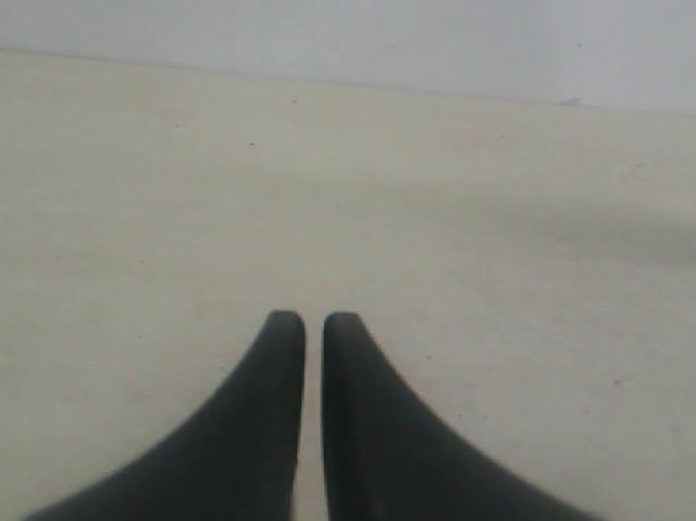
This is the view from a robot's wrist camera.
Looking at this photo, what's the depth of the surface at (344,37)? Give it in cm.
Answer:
Roughly 66.2 cm from the viewpoint.
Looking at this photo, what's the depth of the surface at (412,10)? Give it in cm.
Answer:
Roughly 65.1 cm from the viewpoint.
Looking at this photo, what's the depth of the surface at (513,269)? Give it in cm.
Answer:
Roughly 47.7 cm from the viewpoint.
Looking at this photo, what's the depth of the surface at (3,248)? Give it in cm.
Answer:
Roughly 41.9 cm from the viewpoint.
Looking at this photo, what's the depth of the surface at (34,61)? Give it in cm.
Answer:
Roughly 63.9 cm from the viewpoint.
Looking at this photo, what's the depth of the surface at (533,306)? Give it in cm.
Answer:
Roughly 44.8 cm from the viewpoint.
